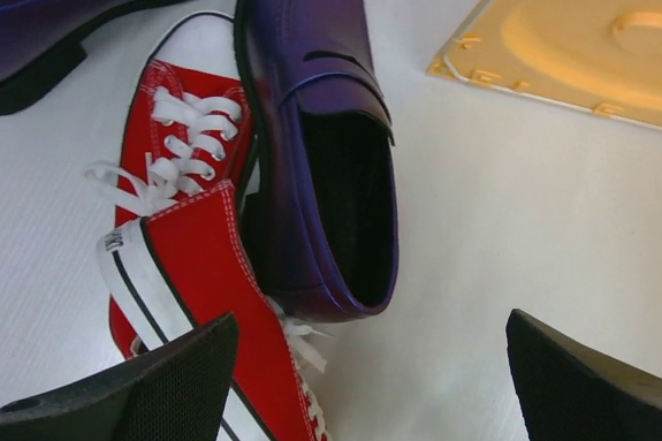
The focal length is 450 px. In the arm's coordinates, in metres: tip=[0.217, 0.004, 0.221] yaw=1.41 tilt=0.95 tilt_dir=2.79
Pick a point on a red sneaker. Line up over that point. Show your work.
Red sneaker: pixel (176, 271)
Where the gripper would land: (322, 305)
Gap right in the image ≈ -0.076 m
Gap up in the image ≈ 0.020 m
Image right, in the arm's axes = (cos(yaw), sin(yaw)) = (cos(1.41), sin(1.41)) = (0.160, 0.987)
Image up, in the arm's axes = (-sin(yaw), cos(yaw)) = (-0.987, 0.160)
Move = gap right · image right + gap up · image up = -0.076 · (0.160, 0.987) + 0.020 · (-0.987, 0.160) = (-0.032, -0.072) m
Target = tip + move = (0.217, 0.004) + (-0.032, -0.072) = (0.185, -0.068) m
Length of the move = √((-0.032)² + (-0.072)²) = 0.079 m
Lined up already (within 0.02 m)? 0.079 ≥ 0.02, so no
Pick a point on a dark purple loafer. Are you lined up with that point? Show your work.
Dark purple loafer: pixel (319, 225)
Where the gripper would land: (322, 305)
Gap right in the image ≈ -0.002 m
Gap up in the image ≈ 0.045 m
Image right, in the arm's axes = (cos(yaw), sin(yaw)) = (cos(1.41), sin(1.41)) = (0.160, 0.987)
Image up, in the arm's axes = (-sin(yaw), cos(yaw)) = (-0.987, 0.160)
Move = gap right · image right + gap up · image up = -0.002 · (0.160, 0.987) + 0.045 · (-0.987, 0.160) = (-0.045, 0.005) m
Target = tip + move = (0.217, 0.004) + (-0.045, 0.005) = (0.172, 0.009) m
Length of the move = √((-0.045)² + 0.005²) = 0.045 m
Lined up (within 0.02 m)? 0.045 ≥ 0.02, so no
